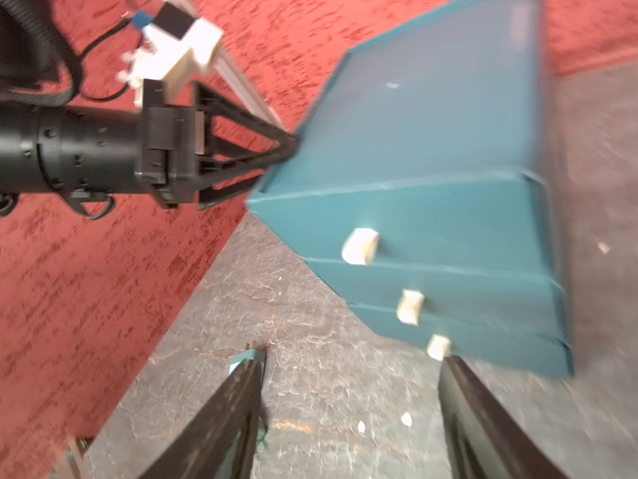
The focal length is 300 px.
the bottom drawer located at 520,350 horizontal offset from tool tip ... Right by 5.2 in
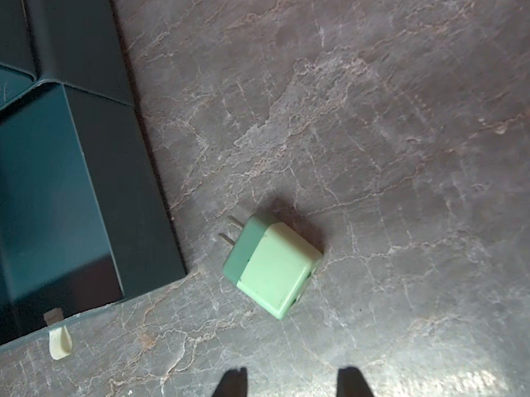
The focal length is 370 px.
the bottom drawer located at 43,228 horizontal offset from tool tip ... Left by 8.2 in
